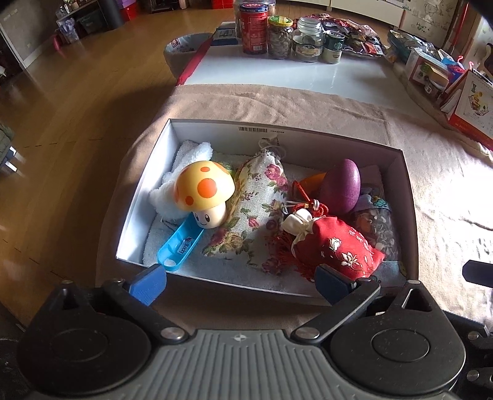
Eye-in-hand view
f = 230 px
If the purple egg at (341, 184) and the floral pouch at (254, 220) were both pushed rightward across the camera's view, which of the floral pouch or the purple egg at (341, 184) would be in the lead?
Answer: The purple egg
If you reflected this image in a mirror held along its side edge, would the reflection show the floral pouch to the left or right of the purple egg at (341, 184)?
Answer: Right
